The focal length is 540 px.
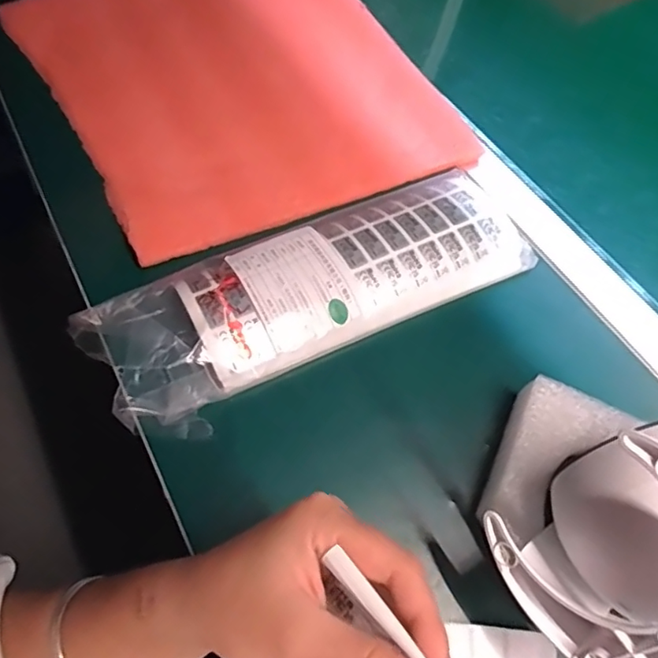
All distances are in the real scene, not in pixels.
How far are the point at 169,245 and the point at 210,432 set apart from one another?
0.157 m

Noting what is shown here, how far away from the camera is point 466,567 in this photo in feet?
1.140

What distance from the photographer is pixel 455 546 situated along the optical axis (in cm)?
35.3

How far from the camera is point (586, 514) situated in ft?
0.937

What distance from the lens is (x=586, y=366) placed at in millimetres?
414

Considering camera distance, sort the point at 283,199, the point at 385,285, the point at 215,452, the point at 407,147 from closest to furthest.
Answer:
the point at 215,452
the point at 385,285
the point at 283,199
the point at 407,147

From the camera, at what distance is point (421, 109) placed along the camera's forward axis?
20.81 inches

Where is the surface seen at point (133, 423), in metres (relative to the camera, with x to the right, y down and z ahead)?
(-0.135, 0.065, 0.368)

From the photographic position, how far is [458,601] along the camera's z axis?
13.13 inches

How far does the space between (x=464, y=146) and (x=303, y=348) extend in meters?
0.258

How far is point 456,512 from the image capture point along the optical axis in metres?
0.364

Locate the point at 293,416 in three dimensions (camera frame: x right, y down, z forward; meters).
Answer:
(-0.025, 0.061, 0.383)

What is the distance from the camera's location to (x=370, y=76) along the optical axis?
1.794ft

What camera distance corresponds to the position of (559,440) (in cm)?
34.5

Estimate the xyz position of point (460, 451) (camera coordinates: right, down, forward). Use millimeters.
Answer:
(89, 83, 383)

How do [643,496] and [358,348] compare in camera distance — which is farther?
[358,348]

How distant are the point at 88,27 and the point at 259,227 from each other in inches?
10.28

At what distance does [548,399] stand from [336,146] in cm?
28.5

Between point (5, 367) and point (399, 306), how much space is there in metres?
1.320

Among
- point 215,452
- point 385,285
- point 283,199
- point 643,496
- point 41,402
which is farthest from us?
point 41,402

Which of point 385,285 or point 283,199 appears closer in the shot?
point 385,285

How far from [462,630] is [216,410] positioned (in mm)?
198
